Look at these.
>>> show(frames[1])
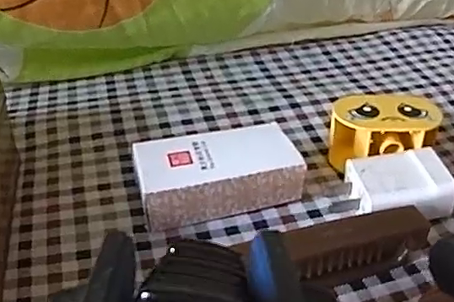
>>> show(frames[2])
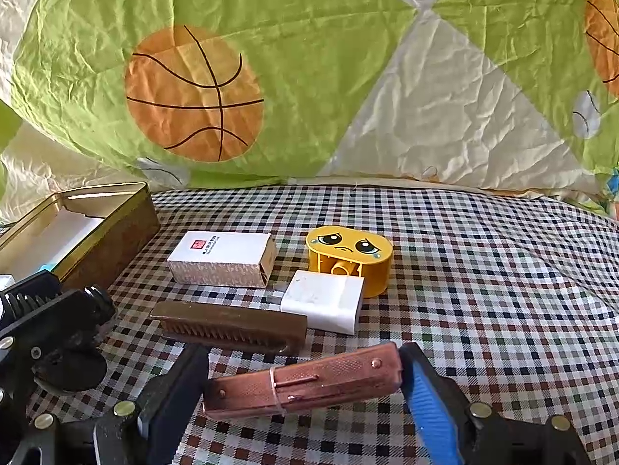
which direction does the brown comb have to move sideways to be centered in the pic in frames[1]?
left
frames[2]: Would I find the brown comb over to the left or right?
left
